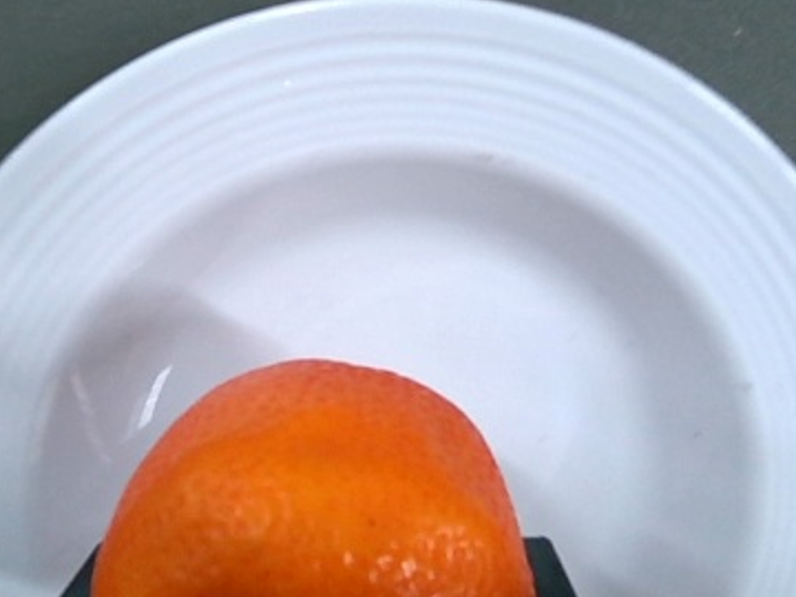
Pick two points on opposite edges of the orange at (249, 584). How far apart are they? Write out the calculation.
Actual size ≈ 6.1 cm
Opposite edges: (93, 584), (531, 584)
Size in the image = 531 - 93 = 438 px
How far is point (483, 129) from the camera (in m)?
0.175
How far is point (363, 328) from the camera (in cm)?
19.5
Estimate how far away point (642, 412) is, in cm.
19.7
